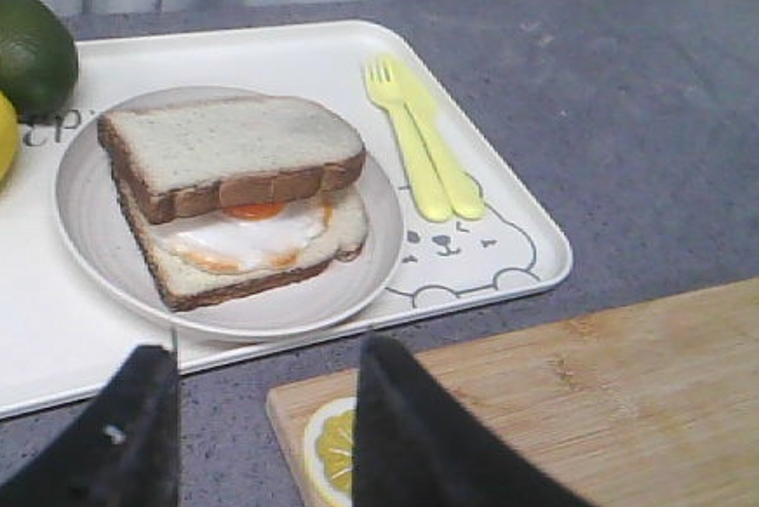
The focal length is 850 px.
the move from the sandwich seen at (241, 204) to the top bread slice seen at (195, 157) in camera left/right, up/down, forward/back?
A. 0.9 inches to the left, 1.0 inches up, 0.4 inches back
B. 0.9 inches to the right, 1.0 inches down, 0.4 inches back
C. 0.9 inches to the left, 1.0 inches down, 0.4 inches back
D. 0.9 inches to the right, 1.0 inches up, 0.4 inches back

A. 0.9 inches to the left, 1.0 inches up, 0.4 inches back

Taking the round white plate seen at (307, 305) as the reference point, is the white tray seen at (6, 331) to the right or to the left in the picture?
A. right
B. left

B. left

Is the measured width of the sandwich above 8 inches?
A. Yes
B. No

B. No

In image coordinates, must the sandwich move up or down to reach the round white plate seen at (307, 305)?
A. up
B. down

B. down

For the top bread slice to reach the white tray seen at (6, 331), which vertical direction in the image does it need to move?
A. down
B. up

A. down

